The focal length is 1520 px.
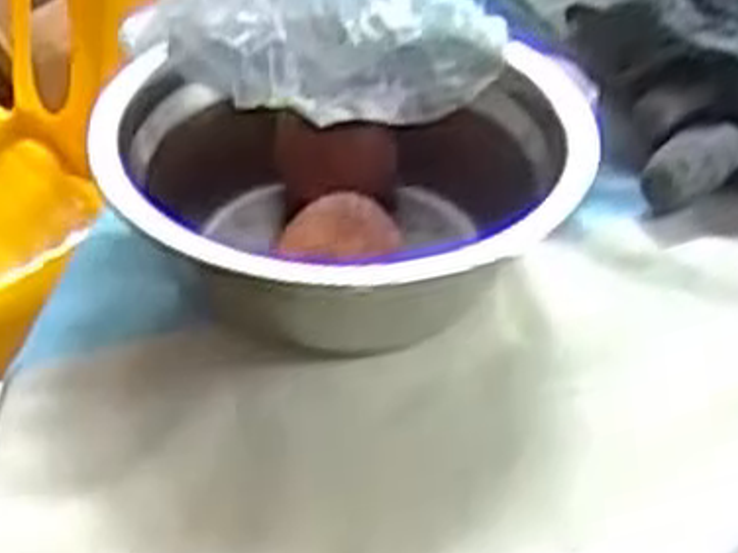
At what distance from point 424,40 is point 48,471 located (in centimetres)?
17.1

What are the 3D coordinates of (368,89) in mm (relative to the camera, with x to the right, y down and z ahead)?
(-1, -55, 453)

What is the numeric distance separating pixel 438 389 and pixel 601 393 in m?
0.04

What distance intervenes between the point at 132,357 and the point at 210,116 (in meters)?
0.09

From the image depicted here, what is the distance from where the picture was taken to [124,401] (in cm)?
40.6

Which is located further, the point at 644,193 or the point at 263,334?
the point at 644,193

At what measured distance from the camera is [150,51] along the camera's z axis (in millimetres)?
466

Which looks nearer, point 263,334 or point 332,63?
point 263,334

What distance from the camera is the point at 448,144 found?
46.9cm

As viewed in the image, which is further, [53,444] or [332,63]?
[332,63]

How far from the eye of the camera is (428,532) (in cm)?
37.0

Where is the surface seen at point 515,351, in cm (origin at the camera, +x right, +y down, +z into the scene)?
(4.0, 2.1, 42.1)

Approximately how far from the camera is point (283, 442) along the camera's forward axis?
39.4 centimetres

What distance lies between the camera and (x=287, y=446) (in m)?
0.39

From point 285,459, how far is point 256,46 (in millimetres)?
132

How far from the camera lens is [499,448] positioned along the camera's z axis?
391 mm

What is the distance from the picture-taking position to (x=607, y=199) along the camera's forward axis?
0.48 meters

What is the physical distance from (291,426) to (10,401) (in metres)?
0.08

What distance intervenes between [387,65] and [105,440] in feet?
0.46

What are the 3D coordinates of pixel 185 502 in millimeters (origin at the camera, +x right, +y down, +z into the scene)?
(-46, 57, 376)

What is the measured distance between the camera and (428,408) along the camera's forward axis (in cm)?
40.2
